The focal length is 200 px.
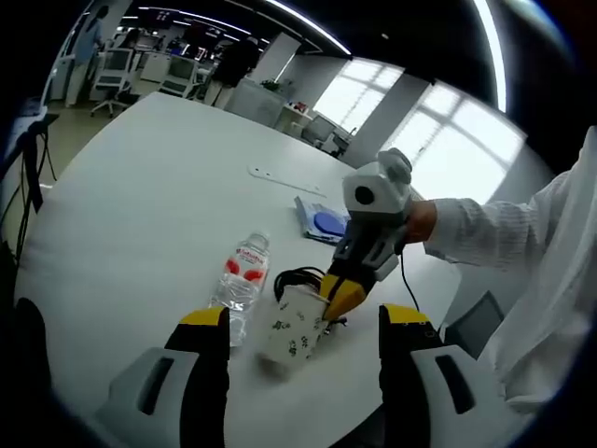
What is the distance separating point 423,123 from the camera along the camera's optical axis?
7.430ft

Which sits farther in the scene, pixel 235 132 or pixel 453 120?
pixel 453 120

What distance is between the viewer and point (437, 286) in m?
0.70

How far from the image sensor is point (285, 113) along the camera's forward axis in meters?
3.33

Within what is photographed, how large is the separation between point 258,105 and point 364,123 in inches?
91.02

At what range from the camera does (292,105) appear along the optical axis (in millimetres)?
3277

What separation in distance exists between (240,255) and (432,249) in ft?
0.90

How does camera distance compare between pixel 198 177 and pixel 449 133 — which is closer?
pixel 198 177

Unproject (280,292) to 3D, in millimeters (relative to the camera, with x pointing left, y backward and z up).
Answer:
(35, -271, -102)

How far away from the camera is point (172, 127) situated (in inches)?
17.28

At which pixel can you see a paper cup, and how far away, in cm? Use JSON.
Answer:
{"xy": [294, 327], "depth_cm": 17.6}

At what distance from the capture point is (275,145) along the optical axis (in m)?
0.80

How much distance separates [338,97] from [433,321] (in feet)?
14.64

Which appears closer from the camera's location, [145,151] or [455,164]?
[145,151]

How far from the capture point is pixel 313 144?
286.5cm

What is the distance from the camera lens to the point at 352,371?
227 millimetres

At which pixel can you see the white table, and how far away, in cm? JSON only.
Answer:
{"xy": [139, 187], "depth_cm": 24.6}

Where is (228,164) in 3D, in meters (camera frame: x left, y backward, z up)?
(0.196, -0.464, 0.148)

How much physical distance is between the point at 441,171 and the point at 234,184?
2624 millimetres
